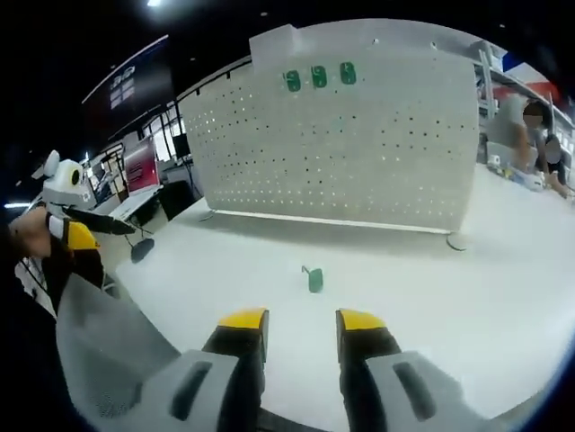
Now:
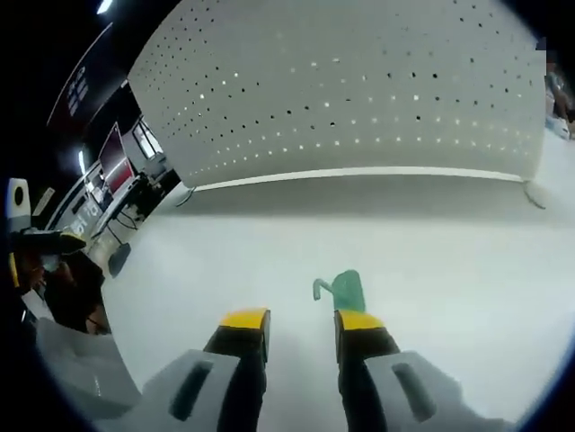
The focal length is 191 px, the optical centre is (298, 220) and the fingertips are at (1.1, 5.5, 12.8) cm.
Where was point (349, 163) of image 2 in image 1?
[329, 214]
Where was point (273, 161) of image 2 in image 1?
[277, 202]
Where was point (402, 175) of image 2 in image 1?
[367, 227]
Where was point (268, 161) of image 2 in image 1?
[273, 201]
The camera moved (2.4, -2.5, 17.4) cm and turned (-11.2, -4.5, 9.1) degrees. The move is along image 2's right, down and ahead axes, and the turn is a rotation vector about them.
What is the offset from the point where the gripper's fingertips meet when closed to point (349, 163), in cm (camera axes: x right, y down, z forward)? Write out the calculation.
Same point in image 1: (329, 214)
Lens distortion: too large to triangulate
Depth ≈ 23.9 cm
Right of the camera ≈ 6.7 cm
Down from the camera ≈ -7.6 cm
From the fingertips = (right, down, depth) - fingertips = (6.7, -7.6, 23.9) - (1.1, 5.5, 12.8) = (5.6, -13.1, 11.1) cm
Between the fingers? no
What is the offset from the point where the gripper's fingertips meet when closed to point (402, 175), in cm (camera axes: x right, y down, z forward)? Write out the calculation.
Same point in image 1: (367, 227)
Lens distortion: too large to triangulate
Depth ≈ 21.6 cm
Right of the camera ≈ 13.3 cm
Down from the camera ≈ -5.8 cm
From the fingertips = (right, down, depth) - fingertips = (13.3, -5.8, 21.6) - (1.1, 5.5, 12.8) = (12.2, -11.3, 8.8) cm
Between the fingers? no
